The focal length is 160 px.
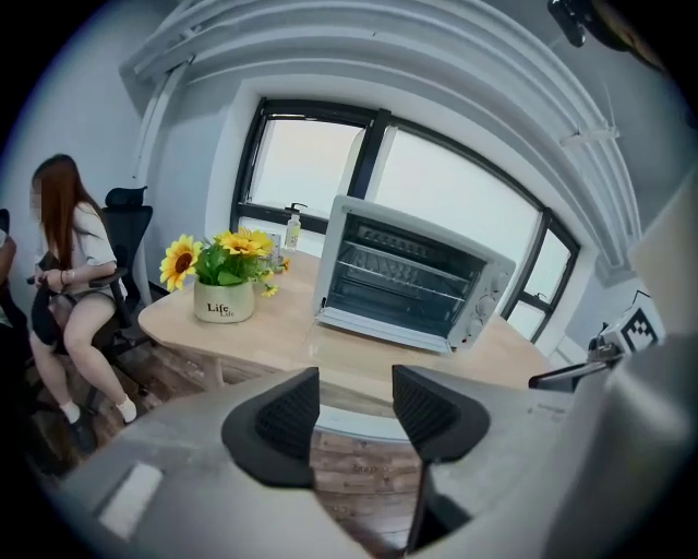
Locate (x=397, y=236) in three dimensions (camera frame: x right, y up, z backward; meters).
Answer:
(0.090, 0.093, -0.319)

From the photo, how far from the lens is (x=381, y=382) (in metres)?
0.252

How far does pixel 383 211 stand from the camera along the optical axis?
27.8cm

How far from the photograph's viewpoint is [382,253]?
33.1 centimetres

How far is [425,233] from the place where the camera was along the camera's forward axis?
0.286 metres

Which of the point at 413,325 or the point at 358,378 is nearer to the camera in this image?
the point at 358,378

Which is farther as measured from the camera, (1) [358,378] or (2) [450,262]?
(2) [450,262]

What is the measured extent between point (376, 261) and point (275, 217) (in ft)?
3.504

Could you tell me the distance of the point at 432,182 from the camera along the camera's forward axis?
38.94 inches

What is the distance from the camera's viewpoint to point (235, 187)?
96.1cm

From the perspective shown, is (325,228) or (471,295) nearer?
(471,295)

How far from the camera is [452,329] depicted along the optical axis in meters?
0.357

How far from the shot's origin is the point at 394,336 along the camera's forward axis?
1.142 feet

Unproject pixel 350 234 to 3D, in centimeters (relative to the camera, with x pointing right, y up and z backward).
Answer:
(-0.5, 9.8, -32.8)

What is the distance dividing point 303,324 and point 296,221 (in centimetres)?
64.3

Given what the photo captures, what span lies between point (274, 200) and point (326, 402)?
1336mm

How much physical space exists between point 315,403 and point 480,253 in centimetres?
36.9

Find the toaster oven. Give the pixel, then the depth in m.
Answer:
[410,284], 0.330 m
